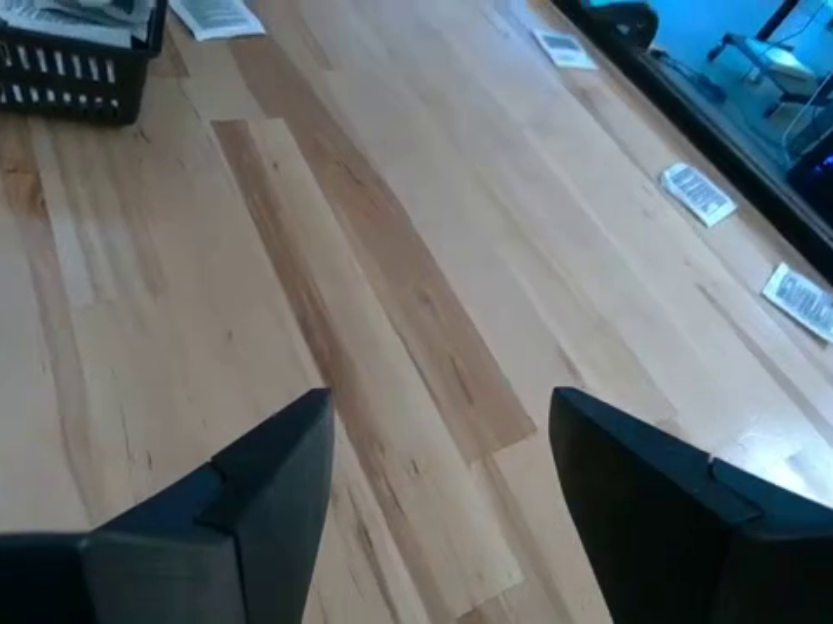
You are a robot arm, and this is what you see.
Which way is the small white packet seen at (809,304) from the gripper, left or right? right
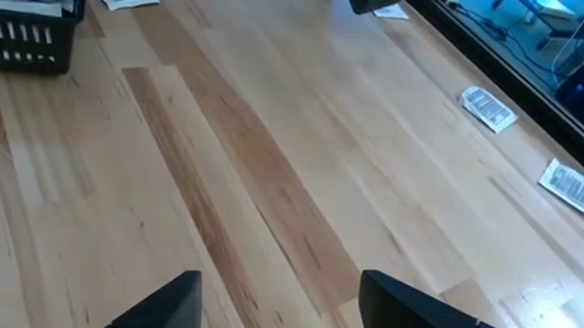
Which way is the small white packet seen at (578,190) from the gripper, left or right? right
